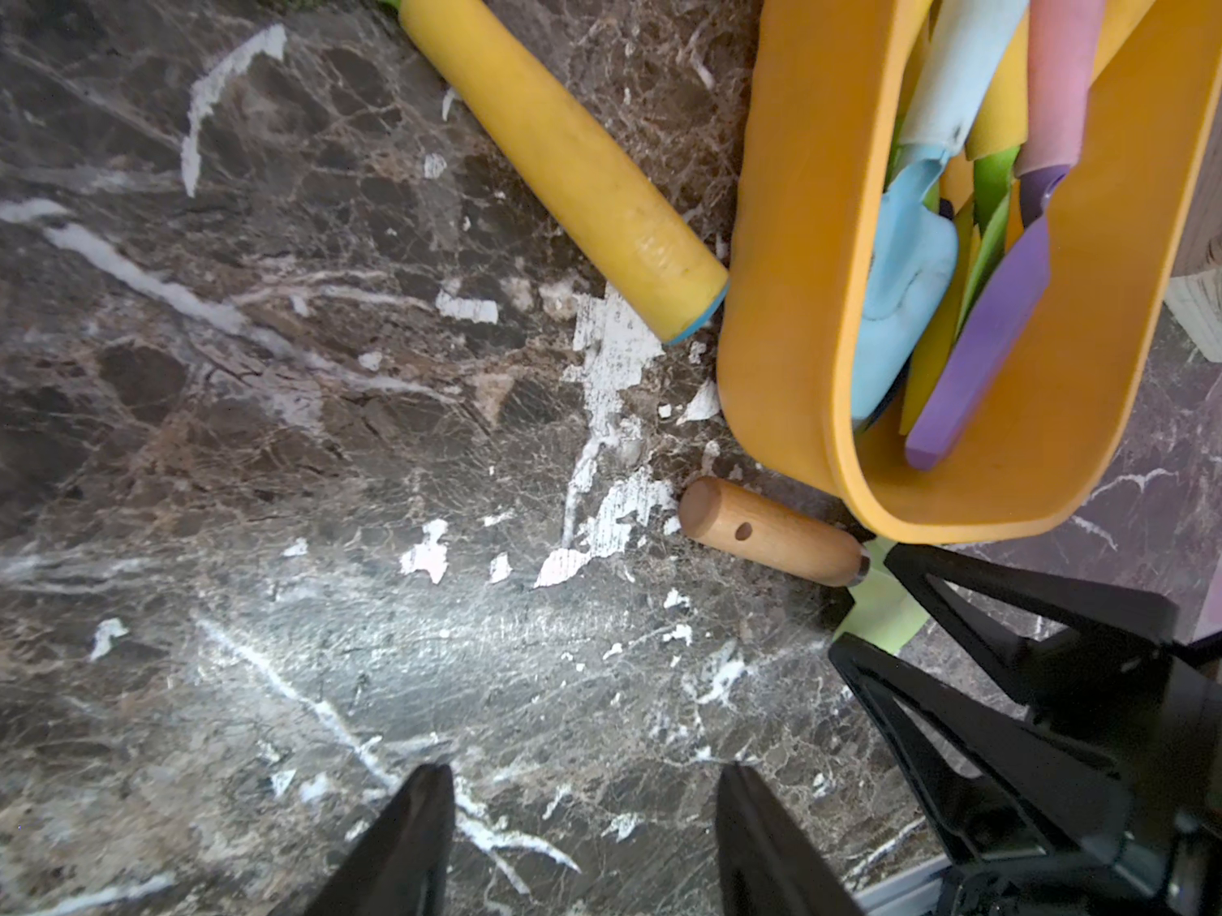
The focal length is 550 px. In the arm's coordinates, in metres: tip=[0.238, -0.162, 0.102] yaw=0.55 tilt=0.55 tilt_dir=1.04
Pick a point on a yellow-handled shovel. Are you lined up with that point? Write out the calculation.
Yellow-handled shovel: at (563, 170)
Spot straight below the gripper: (449, 596)
Gap right in the picture ≈ 0.028 m
Gap up in the picture ≈ 0.112 m
Picture right, in the arm's axes = (cos(yaw), sin(yaw)) = (cos(0.55), sin(0.55)) = (0.853, 0.523)
Picture up, in the arm's axes = (-sin(yaw), cos(yaw)) = (-0.523, 0.853)
Move = gap right × picture right + gap up × picture up = 0.028 × (0.853, 0.523) + 0.112 × (-0.523, 0.853) = (-0.035, 0.110) m
New position = tip + move = (0.238, -0.162) + (-0.035, 0.110) = (0.203, -0.052) m
Distance to move = √((-0.035)² + 0.110²) = 0.115 m
Lined up (within 0.02 m)? 0.115 ≥ 0.02, so no
